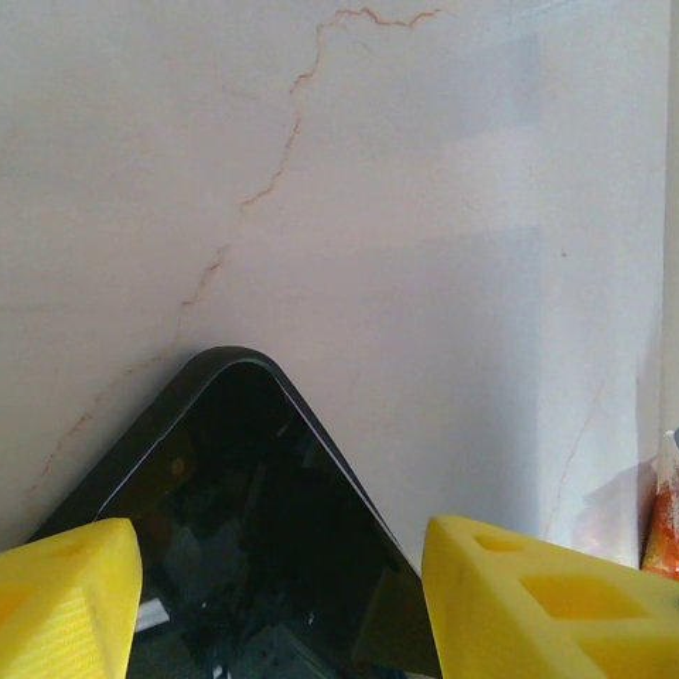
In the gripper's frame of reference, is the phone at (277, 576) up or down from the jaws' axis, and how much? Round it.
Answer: Move 3 centimetres down.
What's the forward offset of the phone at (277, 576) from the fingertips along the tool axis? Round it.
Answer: Around 2 centimetres to go.
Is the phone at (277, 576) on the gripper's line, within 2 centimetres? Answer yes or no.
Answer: no
